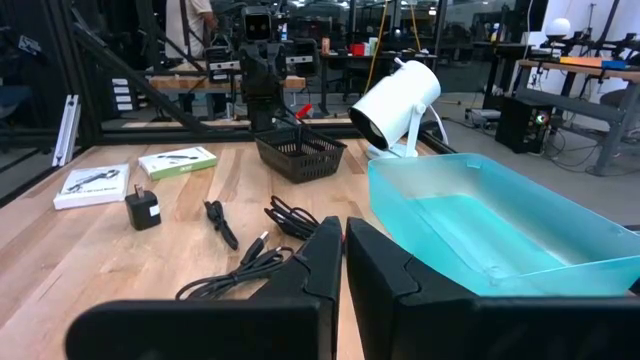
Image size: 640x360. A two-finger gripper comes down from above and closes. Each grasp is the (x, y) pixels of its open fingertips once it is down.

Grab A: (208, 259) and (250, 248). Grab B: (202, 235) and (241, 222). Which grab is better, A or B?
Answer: B

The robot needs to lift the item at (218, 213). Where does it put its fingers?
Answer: [[206, 229], [234, 222]]

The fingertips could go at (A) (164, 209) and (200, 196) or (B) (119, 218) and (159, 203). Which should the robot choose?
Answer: B

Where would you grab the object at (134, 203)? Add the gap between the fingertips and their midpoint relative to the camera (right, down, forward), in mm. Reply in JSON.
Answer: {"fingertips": [[119, 217], [167, 207]], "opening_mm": 56, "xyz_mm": [-221, 44, 413]}

